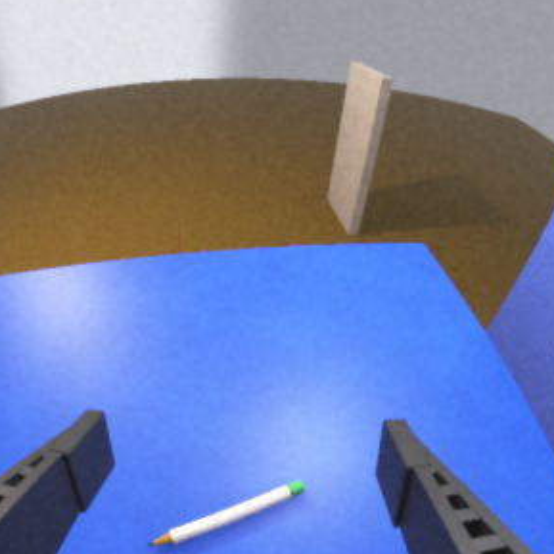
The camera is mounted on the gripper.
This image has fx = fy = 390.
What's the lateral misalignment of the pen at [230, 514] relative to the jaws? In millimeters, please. Roughly 15 millimetres left for the pen at [230, 514].
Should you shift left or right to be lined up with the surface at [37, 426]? I'd say left.
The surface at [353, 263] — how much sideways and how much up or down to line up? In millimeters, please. Shift it 76 millimetres right and 25 millimetres up.
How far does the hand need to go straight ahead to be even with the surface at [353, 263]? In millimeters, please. Something like 258 millimetres.
